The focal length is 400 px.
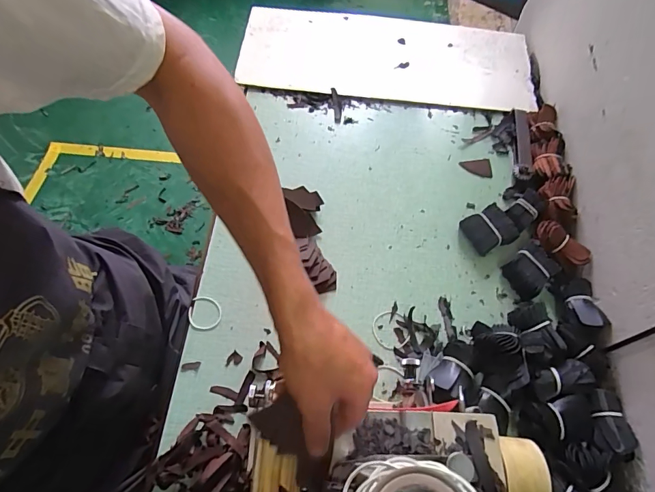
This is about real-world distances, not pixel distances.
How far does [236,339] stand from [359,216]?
0.26 m

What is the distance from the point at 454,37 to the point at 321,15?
26.7cm

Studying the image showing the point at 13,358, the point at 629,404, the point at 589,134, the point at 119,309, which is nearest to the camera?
the point at 13,358

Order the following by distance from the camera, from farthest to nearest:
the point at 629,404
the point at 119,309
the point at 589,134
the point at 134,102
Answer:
the point at 134,102
the point at 589,134
the point at 629,404
the point at 119,309

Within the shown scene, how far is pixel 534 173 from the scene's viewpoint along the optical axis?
653mm

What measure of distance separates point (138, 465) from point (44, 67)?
17.50 inches

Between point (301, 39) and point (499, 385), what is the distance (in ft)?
2.33

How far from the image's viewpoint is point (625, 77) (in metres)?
0.54

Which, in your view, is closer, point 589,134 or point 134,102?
point 589,134

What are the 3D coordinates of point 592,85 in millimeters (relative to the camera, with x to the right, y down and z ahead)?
(404, -245, 613)

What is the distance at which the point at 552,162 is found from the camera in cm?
64.0

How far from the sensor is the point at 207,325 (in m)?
0.53

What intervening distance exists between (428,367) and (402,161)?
0.34 m

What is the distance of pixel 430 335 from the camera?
540 mm

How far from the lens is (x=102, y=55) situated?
25.4 cm

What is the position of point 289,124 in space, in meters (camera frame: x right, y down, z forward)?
(-0.065, -0.207, 0.687)

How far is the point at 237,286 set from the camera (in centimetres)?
55.4

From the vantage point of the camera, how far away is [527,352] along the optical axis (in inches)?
19.56

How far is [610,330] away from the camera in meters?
0.52

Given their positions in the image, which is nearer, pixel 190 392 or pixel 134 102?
pixel 190 392

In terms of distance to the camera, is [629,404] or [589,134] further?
[589,134]

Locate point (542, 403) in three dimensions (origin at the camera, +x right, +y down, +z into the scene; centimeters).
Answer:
(25.8, 18.9, 48.3)

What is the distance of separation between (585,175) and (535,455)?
1.431 ft
